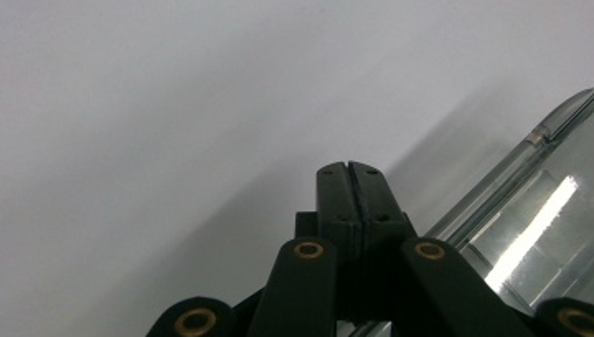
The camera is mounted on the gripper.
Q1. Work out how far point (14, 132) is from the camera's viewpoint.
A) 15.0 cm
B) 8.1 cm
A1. A) 15.0 cm

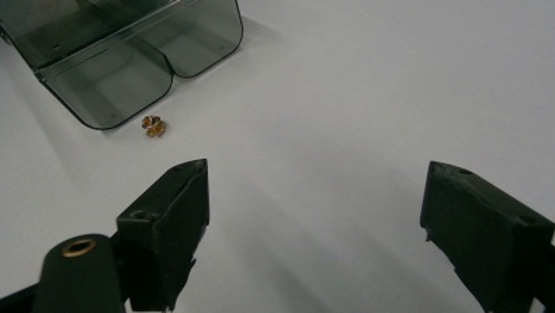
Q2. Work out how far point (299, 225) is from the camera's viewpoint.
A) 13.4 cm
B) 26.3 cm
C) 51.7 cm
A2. A) 13.4 cm

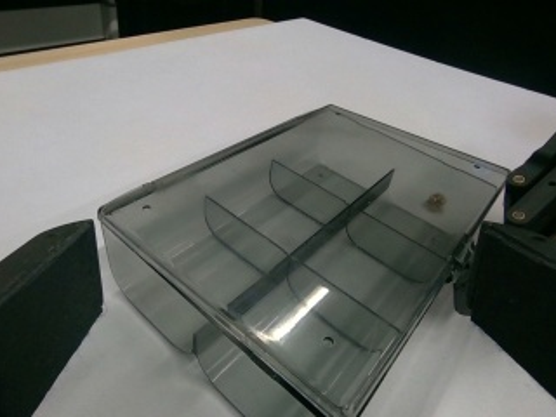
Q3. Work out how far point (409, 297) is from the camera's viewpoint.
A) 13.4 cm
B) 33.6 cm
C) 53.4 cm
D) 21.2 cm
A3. D) 21.2 cm

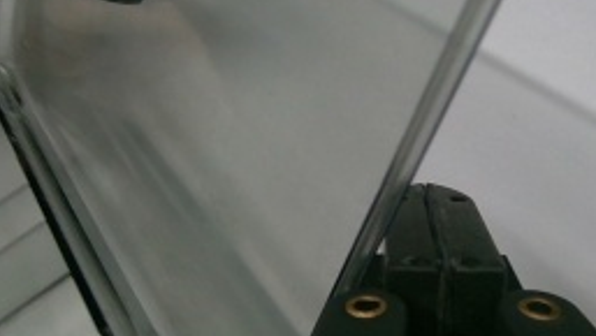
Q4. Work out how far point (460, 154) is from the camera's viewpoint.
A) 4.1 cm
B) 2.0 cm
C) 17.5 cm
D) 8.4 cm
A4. C) 17.5 cm

